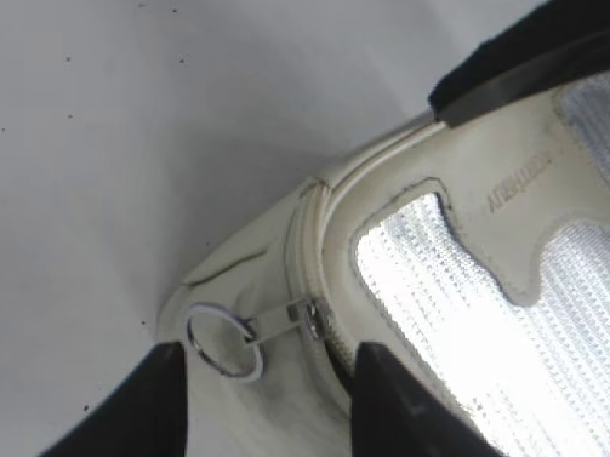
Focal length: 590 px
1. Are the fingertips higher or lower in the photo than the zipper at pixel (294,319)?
lower
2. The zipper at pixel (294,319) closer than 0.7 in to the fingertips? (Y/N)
N
